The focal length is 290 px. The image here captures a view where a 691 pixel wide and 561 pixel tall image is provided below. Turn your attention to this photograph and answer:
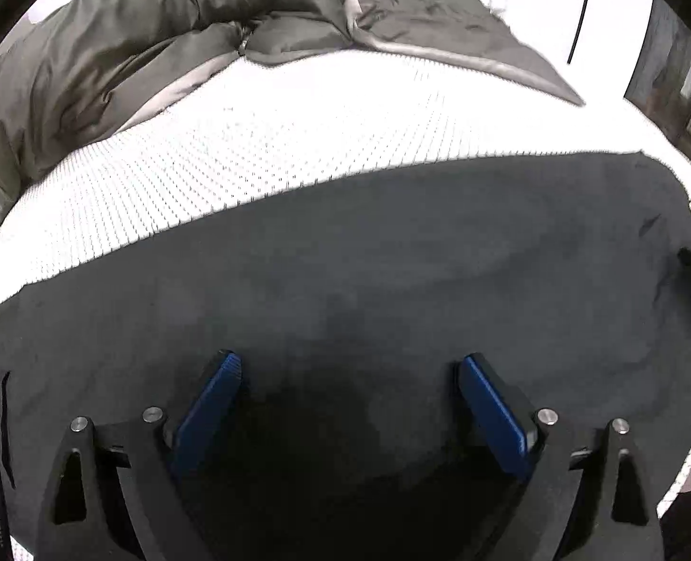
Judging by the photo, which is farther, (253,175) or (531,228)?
(253,175)

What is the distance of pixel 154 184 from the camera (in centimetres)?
24.5

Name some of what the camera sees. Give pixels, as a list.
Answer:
- pants (381, 269)
- white mesh cover (213, 164)

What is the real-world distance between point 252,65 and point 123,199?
1.286 ft

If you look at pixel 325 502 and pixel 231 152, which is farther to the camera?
pixel 231 152

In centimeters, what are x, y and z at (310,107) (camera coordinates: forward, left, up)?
(32.1, 4.4, 21.5)

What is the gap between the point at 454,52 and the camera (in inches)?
16.90

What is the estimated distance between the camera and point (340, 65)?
0.415 m

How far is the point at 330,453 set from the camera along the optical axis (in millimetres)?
114

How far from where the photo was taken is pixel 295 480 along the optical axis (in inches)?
4.24

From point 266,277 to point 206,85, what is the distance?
0.470 m

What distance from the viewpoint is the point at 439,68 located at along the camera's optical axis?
42.1 cm

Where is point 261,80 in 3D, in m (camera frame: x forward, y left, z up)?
(0.390, 0.139, 0.329)

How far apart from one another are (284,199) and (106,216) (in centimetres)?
20.2

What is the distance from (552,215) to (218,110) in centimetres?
42.0

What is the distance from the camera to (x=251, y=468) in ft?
0.363

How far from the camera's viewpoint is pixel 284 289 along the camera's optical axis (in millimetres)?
154

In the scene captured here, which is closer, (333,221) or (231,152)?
(333,221)
